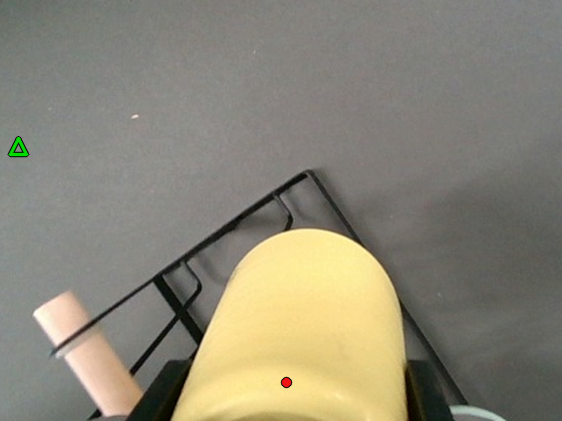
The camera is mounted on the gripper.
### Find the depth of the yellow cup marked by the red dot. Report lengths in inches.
Approx. 4.5 inches.

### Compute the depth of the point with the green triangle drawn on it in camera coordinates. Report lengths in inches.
Approx. 14.8 inches.

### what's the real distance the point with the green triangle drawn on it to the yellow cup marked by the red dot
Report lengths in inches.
Approx. 13.0 inches.

